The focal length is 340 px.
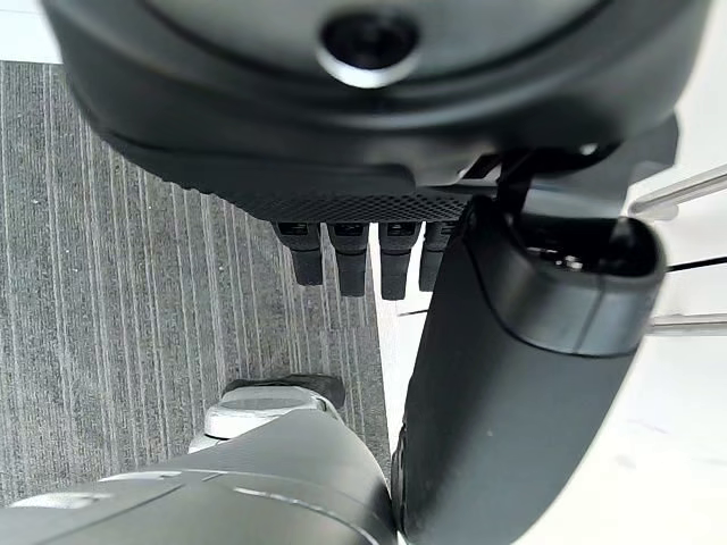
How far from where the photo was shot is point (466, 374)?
0.06 m

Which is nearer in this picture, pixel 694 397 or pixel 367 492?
pixel 367 492

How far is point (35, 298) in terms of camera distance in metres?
0.51

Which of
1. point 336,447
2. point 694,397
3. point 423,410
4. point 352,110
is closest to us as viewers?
point 352,110

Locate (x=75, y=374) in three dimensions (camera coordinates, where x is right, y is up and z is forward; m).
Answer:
(-0.469, -0.138, 0.526)

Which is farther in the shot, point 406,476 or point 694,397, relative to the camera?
point 694,397

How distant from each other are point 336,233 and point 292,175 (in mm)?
74

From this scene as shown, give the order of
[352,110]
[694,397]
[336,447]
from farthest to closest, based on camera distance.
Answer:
1. [694,397]
2. [336,447]
3. [352,110]

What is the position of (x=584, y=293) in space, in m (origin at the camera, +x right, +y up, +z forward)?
(0.029, -0.001, 0.049)

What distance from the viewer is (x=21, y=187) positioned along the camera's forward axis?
51.4 centimetres

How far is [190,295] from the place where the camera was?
56.7cm

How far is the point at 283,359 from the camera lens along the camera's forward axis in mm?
595

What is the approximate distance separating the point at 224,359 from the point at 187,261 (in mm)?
173

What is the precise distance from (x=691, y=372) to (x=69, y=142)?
78.8 centimetres

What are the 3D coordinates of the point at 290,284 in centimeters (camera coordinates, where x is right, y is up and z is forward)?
(-15.8, 0.1, 60.2)

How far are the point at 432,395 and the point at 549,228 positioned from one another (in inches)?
1.56

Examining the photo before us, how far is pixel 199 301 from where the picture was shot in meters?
0.57

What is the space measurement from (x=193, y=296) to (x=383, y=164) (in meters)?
0.60

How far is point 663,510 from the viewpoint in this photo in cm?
19.5

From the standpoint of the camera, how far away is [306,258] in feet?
0.52

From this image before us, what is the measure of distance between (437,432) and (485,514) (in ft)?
0.07

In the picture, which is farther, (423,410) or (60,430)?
(60,430)

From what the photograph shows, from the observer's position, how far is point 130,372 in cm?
54.4
